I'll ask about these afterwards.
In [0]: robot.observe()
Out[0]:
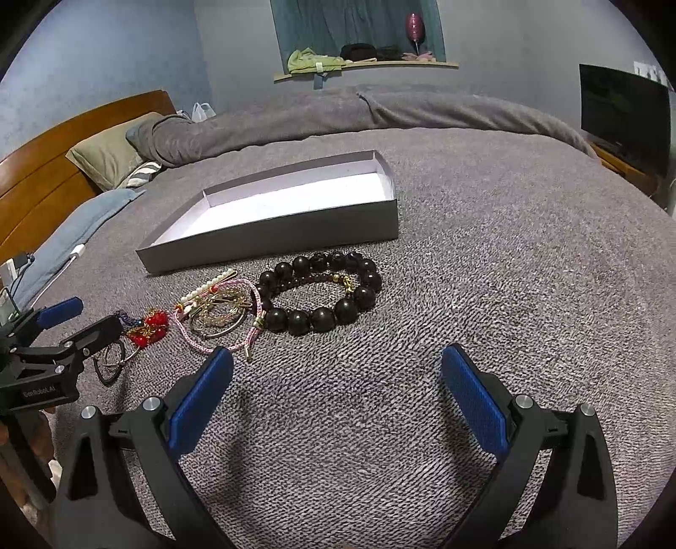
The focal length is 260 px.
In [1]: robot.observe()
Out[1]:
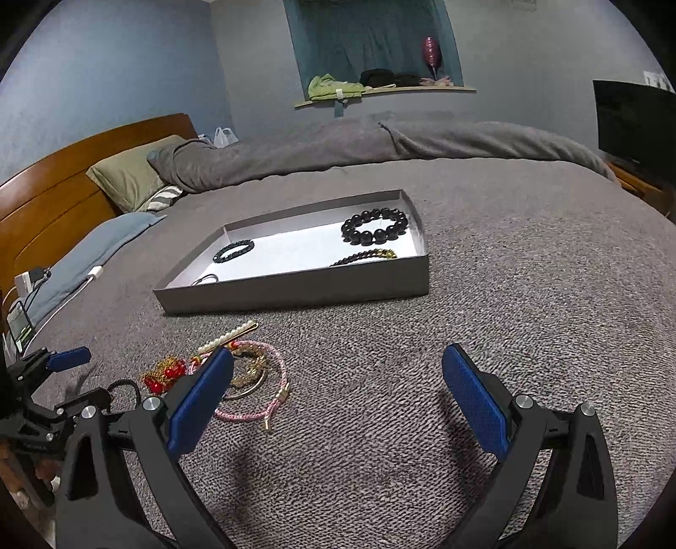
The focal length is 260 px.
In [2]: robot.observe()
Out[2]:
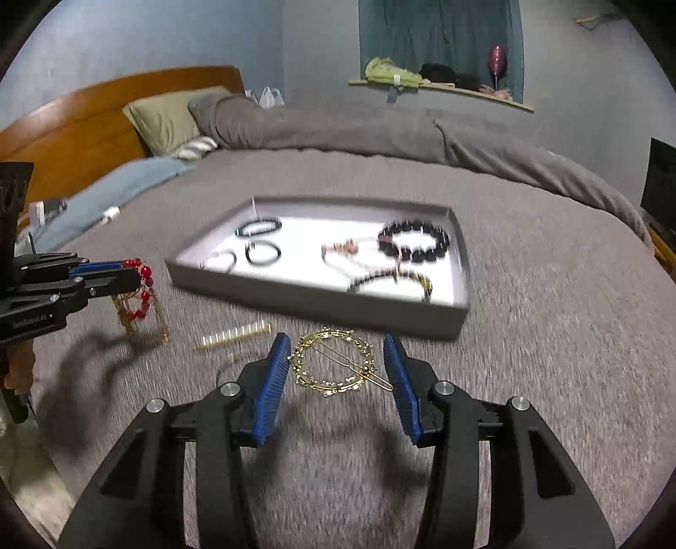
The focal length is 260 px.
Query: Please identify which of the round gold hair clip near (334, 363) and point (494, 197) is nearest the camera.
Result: The round gold hair clip near (334, 363).
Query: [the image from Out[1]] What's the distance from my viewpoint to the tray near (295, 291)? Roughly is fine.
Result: About 8 inches.
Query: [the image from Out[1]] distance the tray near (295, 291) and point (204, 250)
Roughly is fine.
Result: About 9 inches.
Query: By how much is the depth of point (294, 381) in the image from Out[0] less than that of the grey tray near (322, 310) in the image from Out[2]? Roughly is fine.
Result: 3 inches.
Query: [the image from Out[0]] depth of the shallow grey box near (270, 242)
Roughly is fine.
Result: About 9 inches.
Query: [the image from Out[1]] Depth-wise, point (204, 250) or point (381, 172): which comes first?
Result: Point (204, 250).
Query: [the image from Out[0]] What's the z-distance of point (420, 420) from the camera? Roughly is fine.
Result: About 4 inches.
